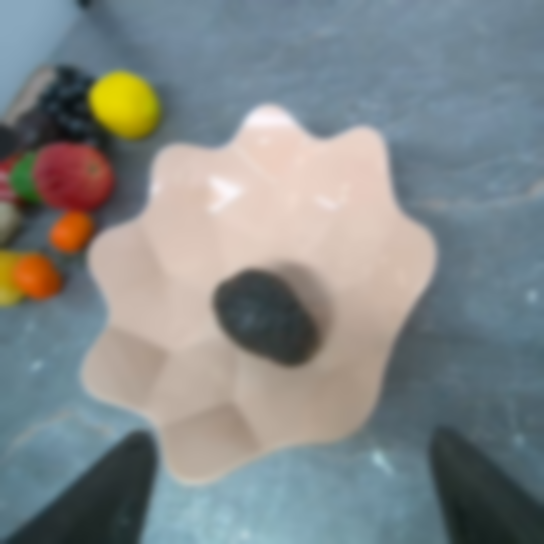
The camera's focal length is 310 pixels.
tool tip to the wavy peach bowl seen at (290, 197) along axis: 21.0cm.
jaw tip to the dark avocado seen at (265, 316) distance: 10.6cm.
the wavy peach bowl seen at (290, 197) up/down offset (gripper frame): Up 1.8cm.
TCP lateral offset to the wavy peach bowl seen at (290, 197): Right 0.3cm.
